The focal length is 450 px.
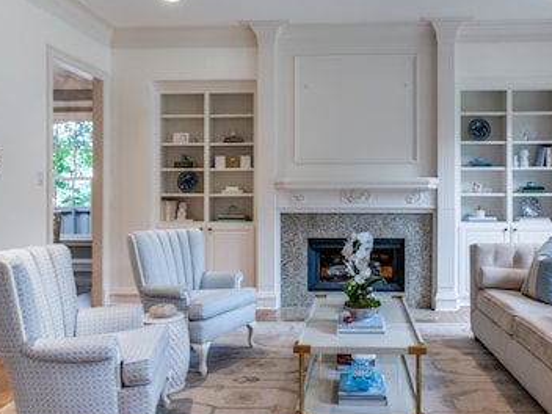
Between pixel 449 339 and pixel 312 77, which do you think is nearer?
pixel 449 339

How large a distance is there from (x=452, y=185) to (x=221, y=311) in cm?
267

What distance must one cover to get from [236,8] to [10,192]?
8.13 feet

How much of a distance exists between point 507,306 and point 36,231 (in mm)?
3770

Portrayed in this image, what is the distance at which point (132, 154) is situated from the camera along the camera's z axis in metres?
5.27

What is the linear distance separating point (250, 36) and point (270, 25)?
32 centimetres

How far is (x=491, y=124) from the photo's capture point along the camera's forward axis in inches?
188

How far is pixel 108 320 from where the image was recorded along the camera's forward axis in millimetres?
2659

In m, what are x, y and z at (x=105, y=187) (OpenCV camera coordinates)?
(-1.76, -0.22, 5.20)

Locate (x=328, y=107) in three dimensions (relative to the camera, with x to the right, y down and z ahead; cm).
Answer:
(58, -107, 476)

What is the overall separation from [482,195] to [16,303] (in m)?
4.19

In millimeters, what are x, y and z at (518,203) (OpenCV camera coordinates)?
(2757, -43, 4736)

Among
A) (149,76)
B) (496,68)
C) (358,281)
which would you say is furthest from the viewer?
(149,76)

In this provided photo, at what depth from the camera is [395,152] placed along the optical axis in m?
4.63

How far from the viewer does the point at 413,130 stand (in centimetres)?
459

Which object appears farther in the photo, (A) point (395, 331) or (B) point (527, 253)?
(B) point (527, 253)

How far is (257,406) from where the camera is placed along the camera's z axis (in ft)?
8.53

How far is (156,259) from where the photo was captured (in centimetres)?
352

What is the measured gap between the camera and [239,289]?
11.8 feet

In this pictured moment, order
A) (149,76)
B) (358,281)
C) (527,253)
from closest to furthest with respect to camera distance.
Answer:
(358,281) < (527,253) < (149,76)

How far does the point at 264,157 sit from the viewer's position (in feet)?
15.9

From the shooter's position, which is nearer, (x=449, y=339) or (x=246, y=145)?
(x=449, y=339)

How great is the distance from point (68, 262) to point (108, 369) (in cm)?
79
